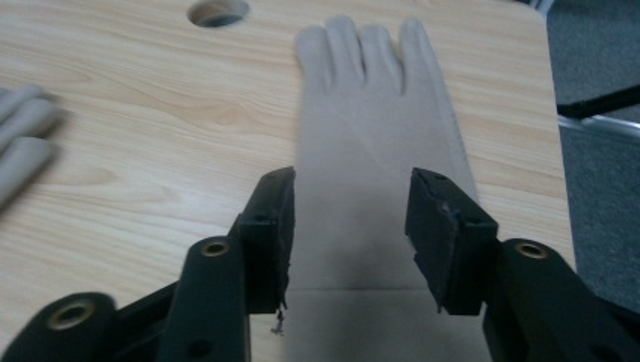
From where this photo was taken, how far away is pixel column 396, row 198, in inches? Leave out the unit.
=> 5.7
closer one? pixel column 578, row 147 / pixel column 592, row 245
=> pixel column 592, row 245
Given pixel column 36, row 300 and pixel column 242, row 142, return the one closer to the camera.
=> pixel column 36, row 300
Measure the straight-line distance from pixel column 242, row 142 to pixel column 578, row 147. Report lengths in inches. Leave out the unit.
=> 43.8
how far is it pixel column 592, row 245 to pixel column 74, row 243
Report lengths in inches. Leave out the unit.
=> 39.7
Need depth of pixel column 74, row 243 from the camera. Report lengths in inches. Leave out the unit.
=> 5.9
